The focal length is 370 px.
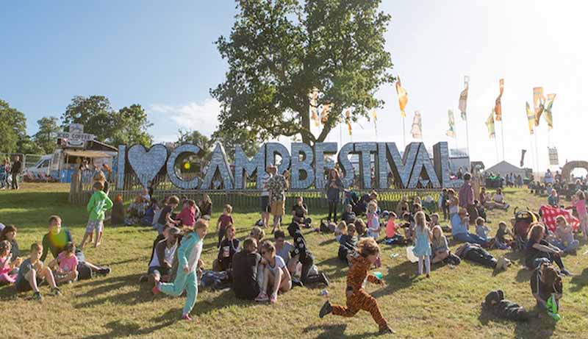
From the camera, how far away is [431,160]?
24219 mm

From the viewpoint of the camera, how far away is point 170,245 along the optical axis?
292 inches

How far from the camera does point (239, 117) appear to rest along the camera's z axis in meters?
27.2

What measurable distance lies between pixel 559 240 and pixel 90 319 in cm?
1256

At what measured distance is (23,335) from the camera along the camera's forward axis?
16.8 ft

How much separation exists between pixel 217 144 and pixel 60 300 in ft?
50.8

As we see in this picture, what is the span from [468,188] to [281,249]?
9.66 meters

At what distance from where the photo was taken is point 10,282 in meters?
7.01

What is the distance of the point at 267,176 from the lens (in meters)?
13.5

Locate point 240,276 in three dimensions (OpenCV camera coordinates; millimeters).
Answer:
(-958, 1916, 6609)

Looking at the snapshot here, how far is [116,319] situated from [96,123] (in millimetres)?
59362

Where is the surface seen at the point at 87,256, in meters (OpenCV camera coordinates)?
(-5.28, 2.22, 9.39)

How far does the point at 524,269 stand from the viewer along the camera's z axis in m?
8.99

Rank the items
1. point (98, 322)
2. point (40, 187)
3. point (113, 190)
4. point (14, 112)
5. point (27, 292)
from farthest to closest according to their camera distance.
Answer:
point (14, 112) → point (40, 187) → point (113, 190) → point (27, 292) → point (98, 322)

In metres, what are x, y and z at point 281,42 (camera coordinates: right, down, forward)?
(-0.92, -9.06, 26.20)

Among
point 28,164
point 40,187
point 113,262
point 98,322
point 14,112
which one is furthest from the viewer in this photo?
point 14,112

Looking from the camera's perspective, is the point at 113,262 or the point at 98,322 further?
the point at 113,262

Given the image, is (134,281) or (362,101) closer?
(134,281)

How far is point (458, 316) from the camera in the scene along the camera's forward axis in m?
6.14

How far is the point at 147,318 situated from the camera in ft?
19.0

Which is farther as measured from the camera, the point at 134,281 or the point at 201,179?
the point at 201,179

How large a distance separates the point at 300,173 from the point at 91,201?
13463 millimetres

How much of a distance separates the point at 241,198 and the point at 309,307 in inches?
561
